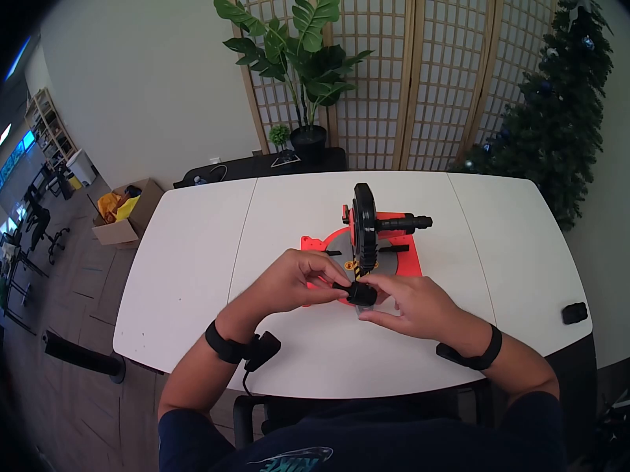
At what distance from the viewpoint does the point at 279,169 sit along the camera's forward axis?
1272 mm

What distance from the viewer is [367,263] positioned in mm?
347

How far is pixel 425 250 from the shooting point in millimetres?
502

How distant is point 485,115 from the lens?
995 mm

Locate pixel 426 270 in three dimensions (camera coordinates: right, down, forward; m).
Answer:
(0.240, 0.074, 0.478)

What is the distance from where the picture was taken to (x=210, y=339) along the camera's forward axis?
0.922ft

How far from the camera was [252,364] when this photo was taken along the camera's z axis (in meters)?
0.319

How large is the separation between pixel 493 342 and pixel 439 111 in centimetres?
121.0

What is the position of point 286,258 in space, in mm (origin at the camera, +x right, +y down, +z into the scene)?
(-35, 28, 297)

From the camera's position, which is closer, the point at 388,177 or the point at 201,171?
the point at 388,177

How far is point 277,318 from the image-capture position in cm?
45.1

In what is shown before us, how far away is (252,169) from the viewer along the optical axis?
1.316 metres

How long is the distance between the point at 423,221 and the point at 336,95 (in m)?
0.982

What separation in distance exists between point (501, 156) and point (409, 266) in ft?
2.724

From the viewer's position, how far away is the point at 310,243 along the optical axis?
524 millimetres

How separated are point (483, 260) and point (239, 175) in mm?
1215

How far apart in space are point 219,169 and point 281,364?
120.1 cm

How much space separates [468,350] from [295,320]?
0.314 meters

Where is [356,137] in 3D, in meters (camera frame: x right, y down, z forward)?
(0.221, -0.545, 1.240)
